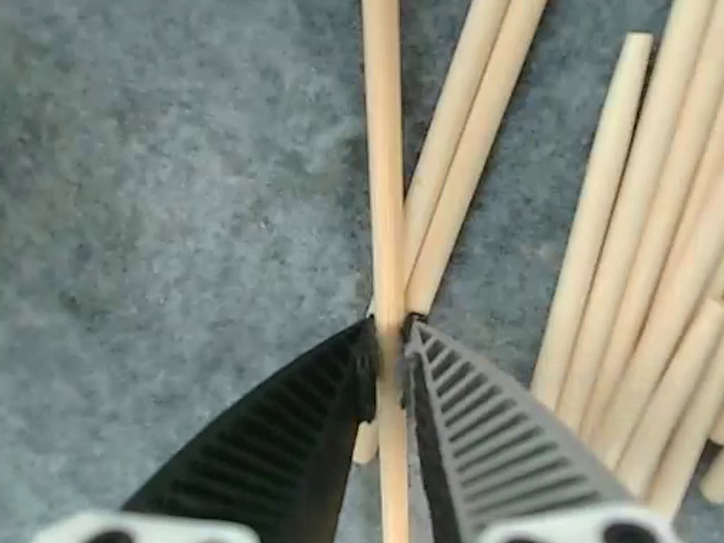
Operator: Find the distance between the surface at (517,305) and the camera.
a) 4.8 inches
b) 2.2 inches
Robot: a
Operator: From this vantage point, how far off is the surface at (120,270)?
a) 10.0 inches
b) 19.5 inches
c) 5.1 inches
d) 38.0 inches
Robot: c
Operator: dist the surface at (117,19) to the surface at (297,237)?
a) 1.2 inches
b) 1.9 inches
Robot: b
